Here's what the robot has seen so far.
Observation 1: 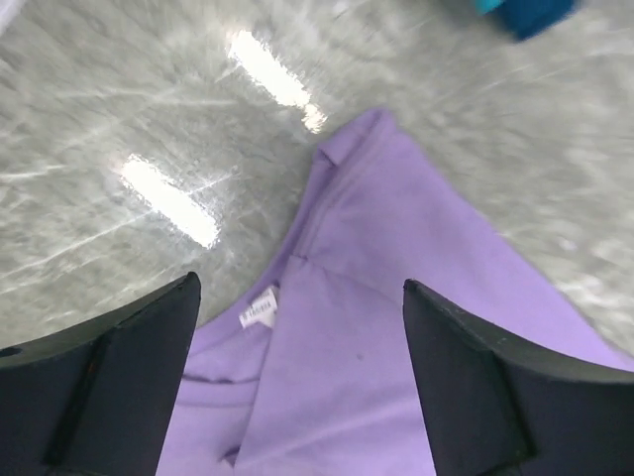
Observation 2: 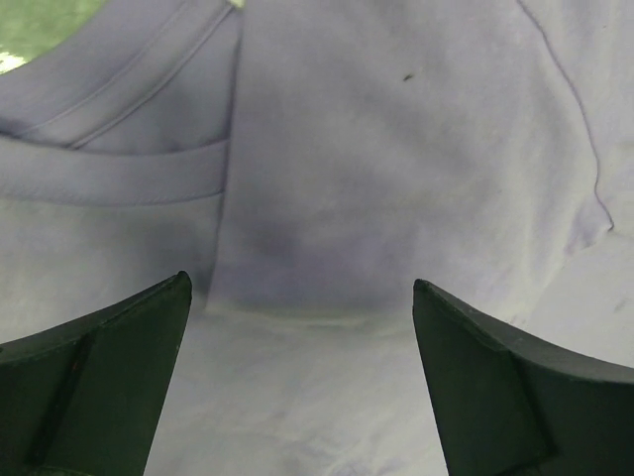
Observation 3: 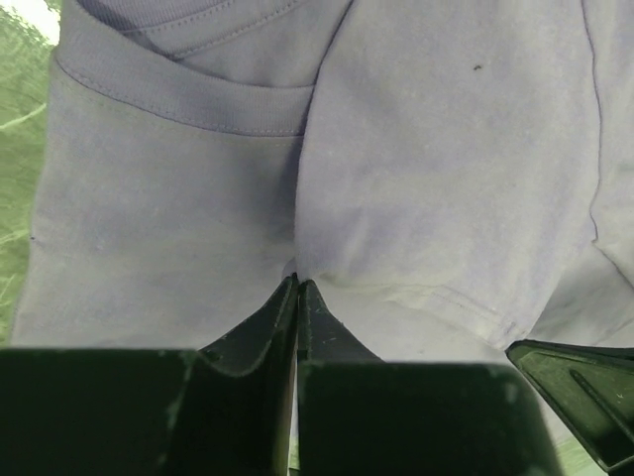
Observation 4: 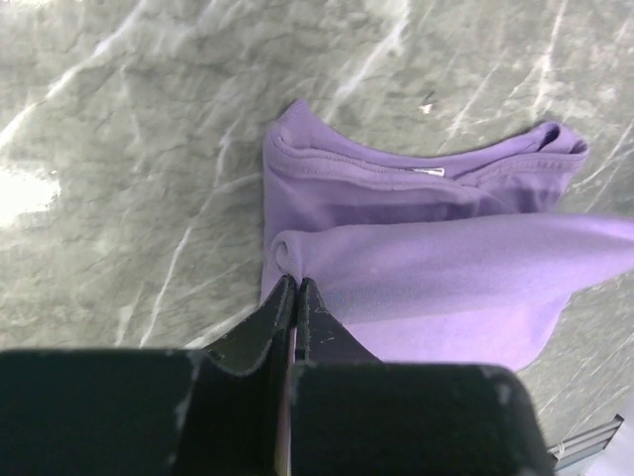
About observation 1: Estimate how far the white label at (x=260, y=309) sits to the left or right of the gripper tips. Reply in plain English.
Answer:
The left-right offset of the white label at (x=260, y=309) with respect to the end effector is 0.030 m to the left.
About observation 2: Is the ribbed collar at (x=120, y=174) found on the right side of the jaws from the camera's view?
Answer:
no
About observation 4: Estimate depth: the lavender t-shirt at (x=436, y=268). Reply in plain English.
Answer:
From the look of it, the lavender t-shirt at (x=436, y=268) is 0.191 m from the camera.
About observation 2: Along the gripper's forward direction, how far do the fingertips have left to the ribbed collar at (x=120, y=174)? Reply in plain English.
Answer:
Measured along the approach axis, the fingertips are short of the ribbed collar at (x=120, y=174) by 0.023 m.
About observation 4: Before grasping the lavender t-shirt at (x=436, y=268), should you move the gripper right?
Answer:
yes
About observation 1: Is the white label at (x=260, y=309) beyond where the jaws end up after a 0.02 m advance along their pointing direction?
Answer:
yes
